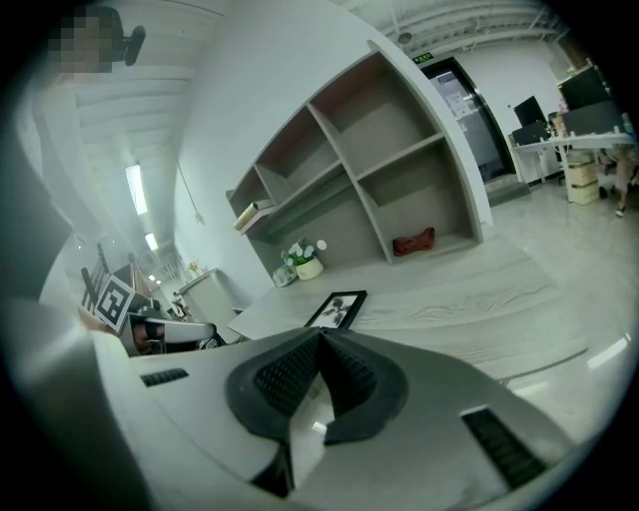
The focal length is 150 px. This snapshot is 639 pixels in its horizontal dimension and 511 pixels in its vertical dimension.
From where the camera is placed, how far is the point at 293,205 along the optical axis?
0.64 m

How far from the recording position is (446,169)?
334 millimetres

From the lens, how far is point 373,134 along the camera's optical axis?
400 mm

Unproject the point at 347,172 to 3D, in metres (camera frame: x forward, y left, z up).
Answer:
(0.380, -0.079, 0.219)

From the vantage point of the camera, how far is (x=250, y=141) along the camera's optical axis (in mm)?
661

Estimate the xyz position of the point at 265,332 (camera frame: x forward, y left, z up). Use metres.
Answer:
(0.425, 0.171, -0.256)

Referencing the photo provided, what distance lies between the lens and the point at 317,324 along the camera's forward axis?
1.089 feet

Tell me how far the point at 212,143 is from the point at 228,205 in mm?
497

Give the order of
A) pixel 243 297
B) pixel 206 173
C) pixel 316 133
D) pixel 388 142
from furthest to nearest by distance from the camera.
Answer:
pixel 243 297
pixel 206 173
pixel 316 133
pixel 388 142

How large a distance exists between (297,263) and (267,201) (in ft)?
1.03

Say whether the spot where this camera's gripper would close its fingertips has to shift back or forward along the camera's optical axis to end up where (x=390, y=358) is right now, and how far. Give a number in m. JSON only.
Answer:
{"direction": "back", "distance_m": 0.052}

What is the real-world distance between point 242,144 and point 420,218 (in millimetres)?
962

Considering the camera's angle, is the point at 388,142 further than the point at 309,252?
No

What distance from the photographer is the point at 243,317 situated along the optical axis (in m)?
0.63

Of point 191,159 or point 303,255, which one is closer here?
point 303,255

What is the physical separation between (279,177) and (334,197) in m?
0.27

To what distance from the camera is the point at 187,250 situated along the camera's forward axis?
2430mm

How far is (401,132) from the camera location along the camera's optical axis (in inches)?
14.04

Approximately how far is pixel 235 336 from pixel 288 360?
179.4 centimetres

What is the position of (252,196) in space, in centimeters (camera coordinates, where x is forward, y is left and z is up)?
(76.6, 37.3, 31.0)

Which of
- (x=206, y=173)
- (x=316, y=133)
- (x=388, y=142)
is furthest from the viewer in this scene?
(x=206, y=173)

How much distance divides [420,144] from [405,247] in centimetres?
29.7

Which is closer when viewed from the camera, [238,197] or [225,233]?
[238,197]

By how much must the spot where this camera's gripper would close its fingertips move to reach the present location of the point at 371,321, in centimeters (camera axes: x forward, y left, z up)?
(16.5, -11.1, -8.5)

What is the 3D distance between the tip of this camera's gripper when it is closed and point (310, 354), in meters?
0.03

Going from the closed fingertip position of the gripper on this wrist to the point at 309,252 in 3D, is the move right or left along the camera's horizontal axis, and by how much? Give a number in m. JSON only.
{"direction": "left", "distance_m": 0.037}

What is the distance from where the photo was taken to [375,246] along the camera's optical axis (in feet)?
1.87
